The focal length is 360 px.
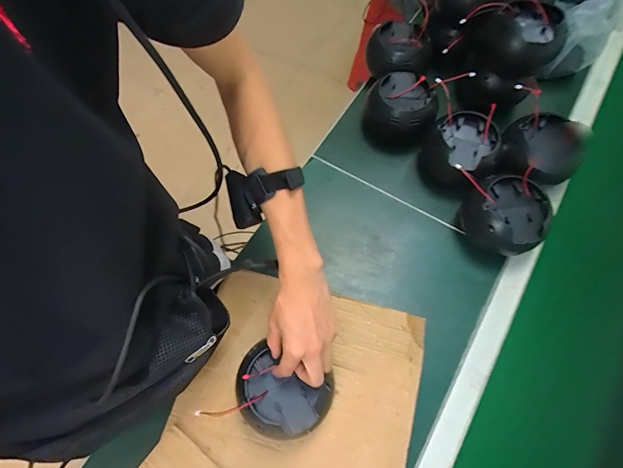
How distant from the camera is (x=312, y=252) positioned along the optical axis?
1.362 ft

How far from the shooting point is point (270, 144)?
394 millimetres

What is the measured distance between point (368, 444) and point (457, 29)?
29.57 inches

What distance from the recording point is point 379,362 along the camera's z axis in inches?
21.37

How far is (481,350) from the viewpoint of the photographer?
0.565 meters

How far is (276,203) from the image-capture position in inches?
15.74

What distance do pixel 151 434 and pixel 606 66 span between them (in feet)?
3.522

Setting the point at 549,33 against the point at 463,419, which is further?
the point at 549,33

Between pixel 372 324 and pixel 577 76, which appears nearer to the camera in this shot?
pixel 372 324

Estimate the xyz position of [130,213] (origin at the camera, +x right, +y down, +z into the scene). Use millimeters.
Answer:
(-149, -17, 294)

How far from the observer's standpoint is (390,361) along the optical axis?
54.0cm

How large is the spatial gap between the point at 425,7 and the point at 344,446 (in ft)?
2.542

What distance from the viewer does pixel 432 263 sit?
0.611 metres

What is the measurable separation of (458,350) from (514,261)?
0.586 feet

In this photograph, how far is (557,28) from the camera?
58.0 centimetres

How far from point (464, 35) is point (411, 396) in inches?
26.08

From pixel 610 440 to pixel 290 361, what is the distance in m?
0.439

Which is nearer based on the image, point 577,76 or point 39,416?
point 39,416

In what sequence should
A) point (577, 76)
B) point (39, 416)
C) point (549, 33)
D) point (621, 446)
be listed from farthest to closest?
point (577, 76)
point (549, 33)
point (621, 446)
point (39, 416)

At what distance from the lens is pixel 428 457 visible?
0.504 m

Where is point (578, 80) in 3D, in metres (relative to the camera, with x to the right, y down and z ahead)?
(0.528, -0.302, 0.707)

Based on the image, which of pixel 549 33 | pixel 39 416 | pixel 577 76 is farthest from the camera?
pixel 577 76

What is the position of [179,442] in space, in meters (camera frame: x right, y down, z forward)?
(-0.186, 0.295, 0.507)
